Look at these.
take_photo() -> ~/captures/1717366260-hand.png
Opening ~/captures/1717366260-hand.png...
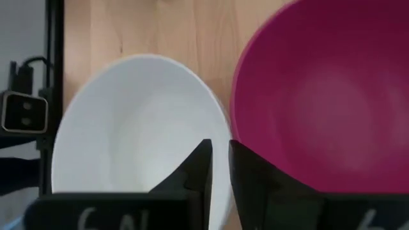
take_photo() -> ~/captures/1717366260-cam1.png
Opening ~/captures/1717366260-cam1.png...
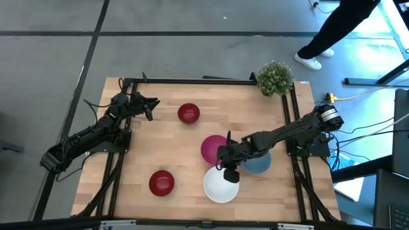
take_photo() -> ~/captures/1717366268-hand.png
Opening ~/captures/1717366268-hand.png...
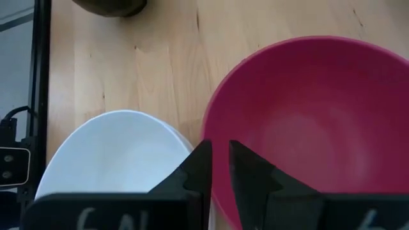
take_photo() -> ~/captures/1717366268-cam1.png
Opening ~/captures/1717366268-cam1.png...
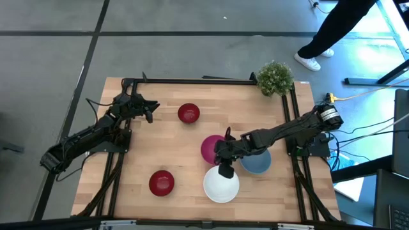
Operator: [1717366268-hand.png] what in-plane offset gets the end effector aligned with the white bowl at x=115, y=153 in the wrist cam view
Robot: 10.2cm to the left, then 5.6cm down
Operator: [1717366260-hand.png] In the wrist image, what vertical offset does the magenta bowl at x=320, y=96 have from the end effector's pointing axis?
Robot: 0.8cm up
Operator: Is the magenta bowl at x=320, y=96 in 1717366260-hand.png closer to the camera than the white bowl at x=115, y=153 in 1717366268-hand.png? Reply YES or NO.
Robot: YES
